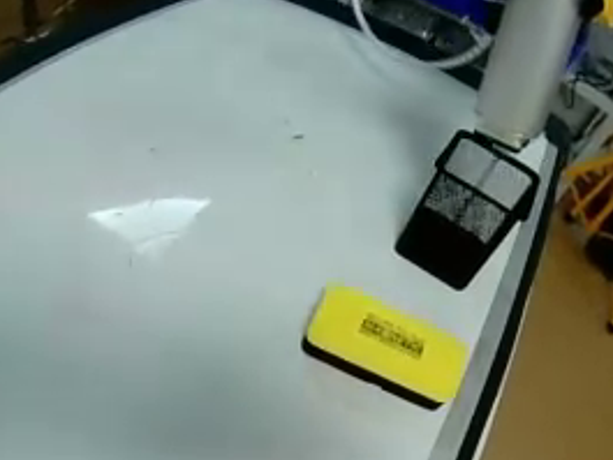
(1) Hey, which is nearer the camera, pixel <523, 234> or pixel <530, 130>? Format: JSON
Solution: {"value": "pixel <530, 130>"}
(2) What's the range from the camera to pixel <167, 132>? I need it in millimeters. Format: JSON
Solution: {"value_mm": 460}
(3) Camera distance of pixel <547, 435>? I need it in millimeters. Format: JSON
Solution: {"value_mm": 1194}
